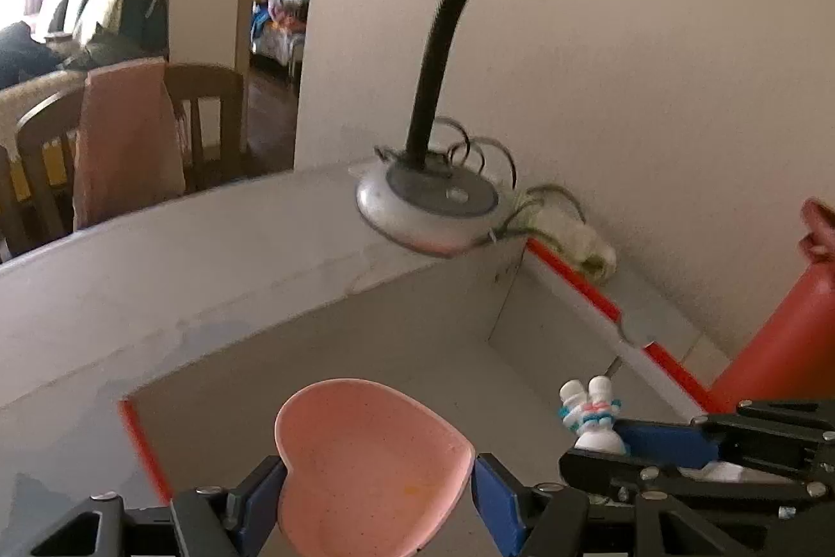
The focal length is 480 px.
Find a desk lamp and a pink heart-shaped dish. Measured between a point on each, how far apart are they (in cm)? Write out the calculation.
Desk lamp: pixel (426, 206), depth ≈ 46.4 cm
Pink heart-shaped dish: pixel (372, 475), depth ≈ 14.5 cm
Gap in the image plane ≈ 18.9 cm
Depth gap = 46.4 − 14.5 = 31.9 cm
Straight-line distance = √(gap in the image plane² + depth gap²) = √(18.9² + 31.9²) = 37.1 cm
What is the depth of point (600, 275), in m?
0.47
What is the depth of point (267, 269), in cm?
41.3
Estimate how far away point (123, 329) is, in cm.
34.3
